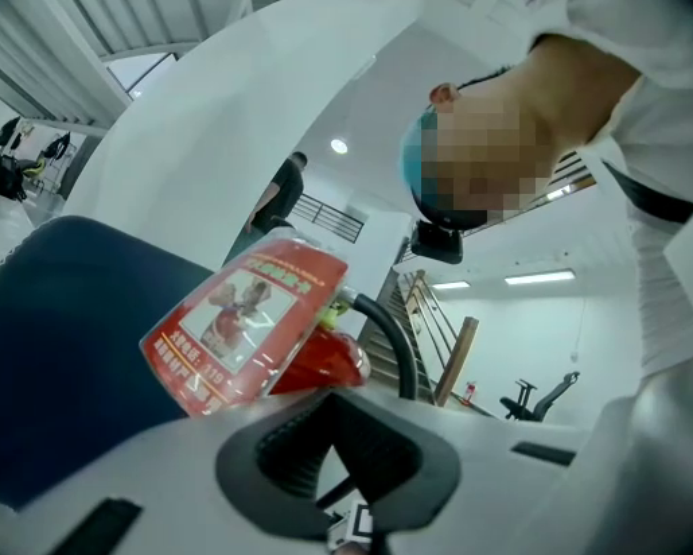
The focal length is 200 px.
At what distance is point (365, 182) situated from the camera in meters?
6.545

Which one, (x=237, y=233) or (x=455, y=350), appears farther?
(x=455, y=350)

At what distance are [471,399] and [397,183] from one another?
6.049m

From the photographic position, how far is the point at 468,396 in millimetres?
2857

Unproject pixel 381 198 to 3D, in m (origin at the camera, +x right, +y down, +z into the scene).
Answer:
(1.217, -2.714, 6.757)

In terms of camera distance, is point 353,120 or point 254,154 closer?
point 254,154

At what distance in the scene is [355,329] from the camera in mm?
2188

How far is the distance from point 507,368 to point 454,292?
2.404 metres

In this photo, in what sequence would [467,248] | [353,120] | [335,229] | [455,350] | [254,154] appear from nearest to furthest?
[254,154]
[455,350]
[467,248]
[353,120]
[335,229]

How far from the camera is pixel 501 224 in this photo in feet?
8.418

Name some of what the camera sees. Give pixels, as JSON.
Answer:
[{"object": "extinguisher", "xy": [315, 364]}, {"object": "mat", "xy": [38, 361]}, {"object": "stair railing", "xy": [443, 333]}]

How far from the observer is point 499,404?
230.7 centimetres

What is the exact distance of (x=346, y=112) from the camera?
14.689 ft

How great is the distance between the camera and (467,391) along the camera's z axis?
2955 mm

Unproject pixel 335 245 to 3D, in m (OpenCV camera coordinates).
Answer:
(-0.322, -0.963, 6.110)

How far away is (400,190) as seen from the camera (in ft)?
20.780

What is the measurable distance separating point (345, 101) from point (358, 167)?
2.119 metres

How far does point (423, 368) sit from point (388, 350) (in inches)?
23.94
